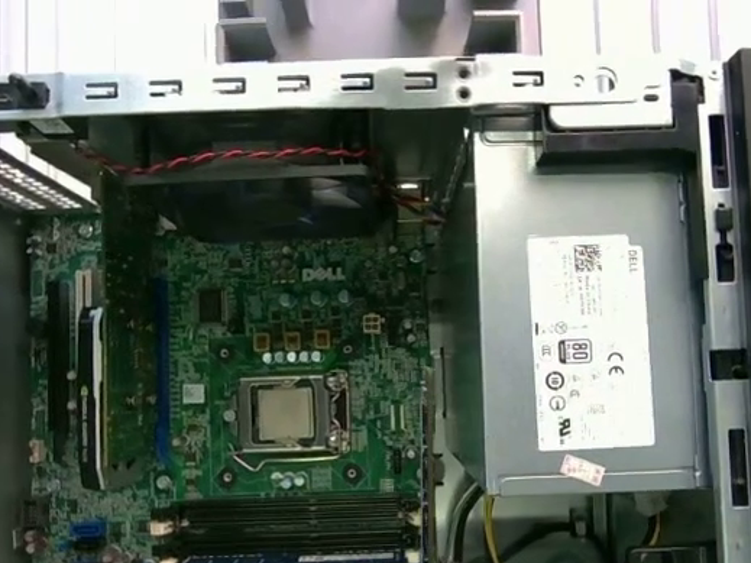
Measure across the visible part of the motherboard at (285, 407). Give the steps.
Actual span ≈ 23.7 cm
Endpoints: (33, 399), (426, 413)
Span in the image = √((426 − 33)² + (413 − 399)²) = 393 px
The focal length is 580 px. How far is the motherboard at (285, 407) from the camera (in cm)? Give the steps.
Depth = focal length × actual span ÷ span in the image = 580 × 23.7 ÷ 393 = 35.0 cm
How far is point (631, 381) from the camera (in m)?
0.21
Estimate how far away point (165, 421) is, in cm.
33.8
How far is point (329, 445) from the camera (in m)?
0.34
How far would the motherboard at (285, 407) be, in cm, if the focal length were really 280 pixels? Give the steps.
Depth = focal length × actual span ÷ span in the image = 280 × 23.7 ÷ 393 = 16.9 cm
